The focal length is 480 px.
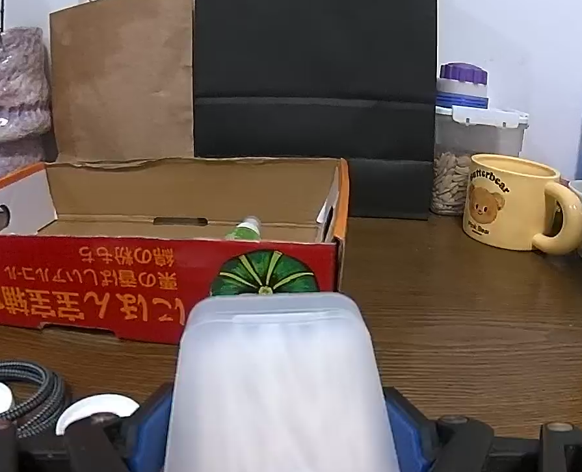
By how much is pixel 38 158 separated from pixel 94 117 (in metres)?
0.107

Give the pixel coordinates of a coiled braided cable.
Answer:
[49,398]

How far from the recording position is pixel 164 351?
0.276 metres

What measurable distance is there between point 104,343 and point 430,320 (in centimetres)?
21.6

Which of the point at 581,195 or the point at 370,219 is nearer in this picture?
the point at 581,195

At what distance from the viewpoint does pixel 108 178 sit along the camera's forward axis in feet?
1.609

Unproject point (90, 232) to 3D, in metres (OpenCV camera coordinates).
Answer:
(-0.214, -0.007, 0.485)

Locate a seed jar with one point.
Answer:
(467, 150)

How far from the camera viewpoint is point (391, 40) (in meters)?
0.465

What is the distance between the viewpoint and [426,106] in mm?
483

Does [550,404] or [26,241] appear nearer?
[550,404]

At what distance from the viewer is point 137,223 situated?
49.6 centimetres

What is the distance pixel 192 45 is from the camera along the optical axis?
0.488 meters

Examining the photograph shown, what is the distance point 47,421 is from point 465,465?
193 millimetres

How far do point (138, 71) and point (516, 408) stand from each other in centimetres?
52.5

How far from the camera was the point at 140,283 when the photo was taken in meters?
0.267

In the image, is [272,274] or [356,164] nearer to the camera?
[272,274]

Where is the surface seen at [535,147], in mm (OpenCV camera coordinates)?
(338, -129, 603)

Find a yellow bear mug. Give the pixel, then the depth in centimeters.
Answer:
(512, 202), 42.5 centimeters

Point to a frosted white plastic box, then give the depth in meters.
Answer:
(278, 409), 0.097 meters

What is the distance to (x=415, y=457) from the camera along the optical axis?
0.089 metres
